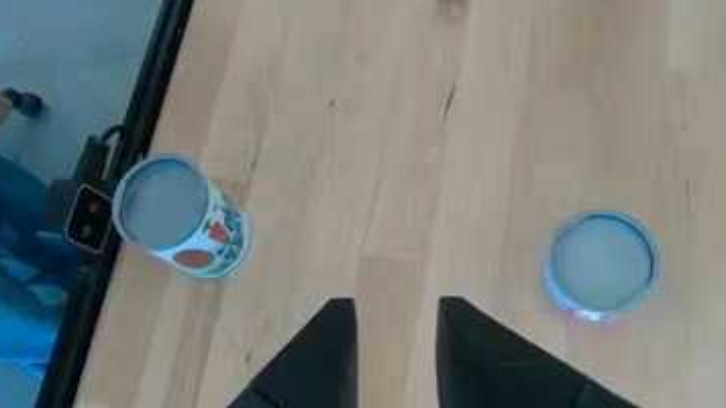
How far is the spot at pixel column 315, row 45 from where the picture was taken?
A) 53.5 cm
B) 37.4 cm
A)
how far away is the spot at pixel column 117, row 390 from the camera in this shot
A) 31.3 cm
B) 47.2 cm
B)
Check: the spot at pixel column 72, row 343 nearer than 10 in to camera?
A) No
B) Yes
A)
